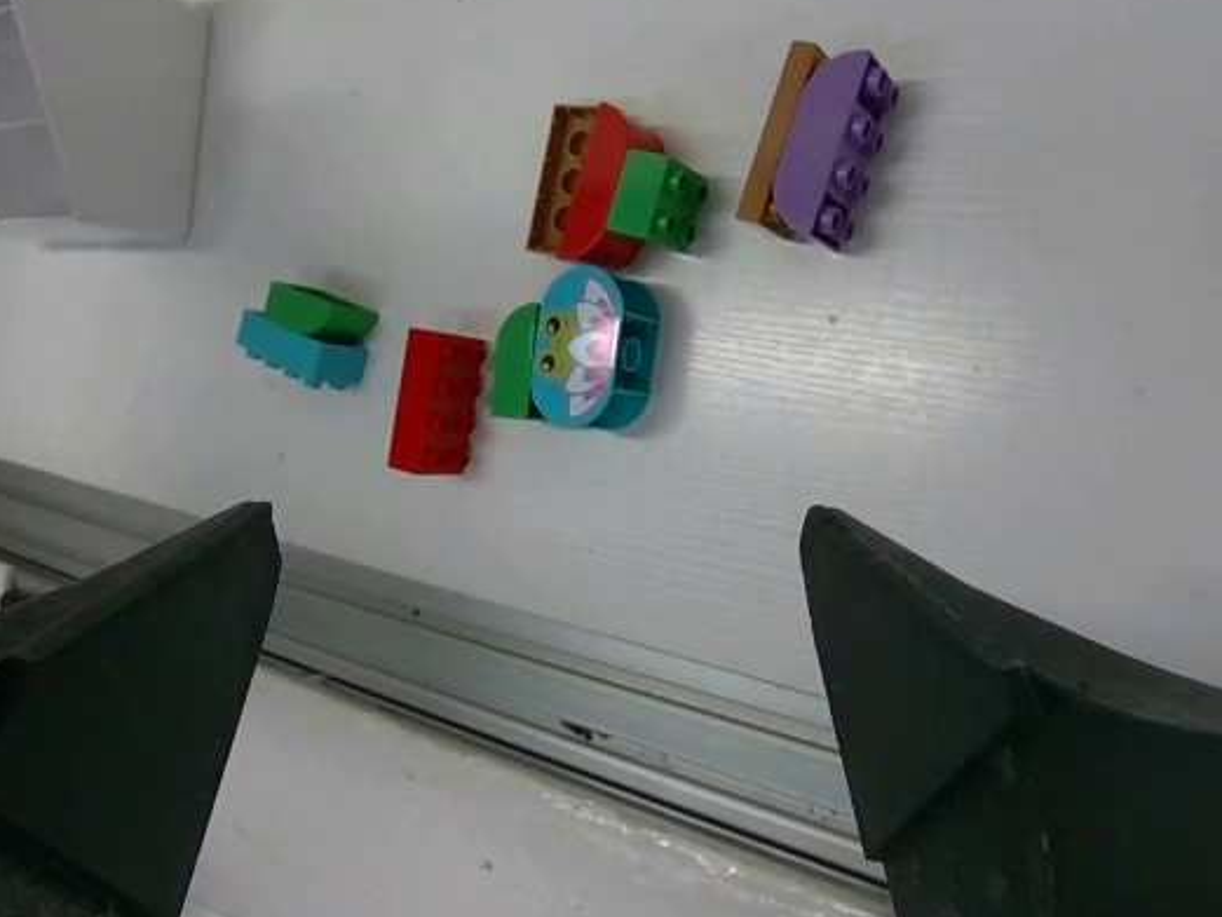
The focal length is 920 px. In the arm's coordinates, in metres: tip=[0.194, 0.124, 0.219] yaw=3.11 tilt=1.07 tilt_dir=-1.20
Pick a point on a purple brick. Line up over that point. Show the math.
Purple brick: pixel (836, 139)
Where the gripper would land: (898, 500)
Gap right in the image: about -0.008 m
Gap up in the image: about 0.118 m
Image right, in the arm's axes = (cos(yaw), sin(yaw)) = (cos(3.11), sin(3.11)) = (-1.000, 0.032)
Image up, in the arm's axes = (-sin(yaw), cos(yaw)) = (-0.032, -1.000)
Move = gap right * image right + gap up * image up = -0.008 * (-1.000, 0.032) + 0.118 * (-0.032, -1.000) = (0.004, -0.118) m
Goal = tip + move = (0.194, 0.124) + (0.004, -0.118) = (0.198, 0.006) m
Length of the move = sqrt(0.004^2 + (-0.118)^2) = 0.118 m
Lined up before moving (within 0.02 m)? 0.118 >= 0.02, so no
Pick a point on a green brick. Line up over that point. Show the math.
Green brick: pixel (657, 202)
Where the gripper would land: (898, 500)
Gap right in the image: about -0.075 m
Gap up in the image: about 0.108 m
Image right, in the arm's axes = (cos(yaw), sin(yaw)) = (cos(3.11), sin(3.11)) = (-1.000, 0.032)
Image up, in the arm's axes = (-sin(yaw), cos(yaw)) = (-0.032, -1.000)
Move = gap right * image right + gap up * image up = -0.075 * (-1.000, 0.032) + 0.108 * (-0.032, -1.000) = (0.072, -0.110) m
Goal = tip + move = (0.194, 0.124) + (0.072, -0.110) = (0.266, 0.014) m
Length of the move = sqrt(0.072^2 + (-0.110)^2) = 0.131 m
Lined up before moving (within 0.02 m)? 0.131 >= 0.02, so no
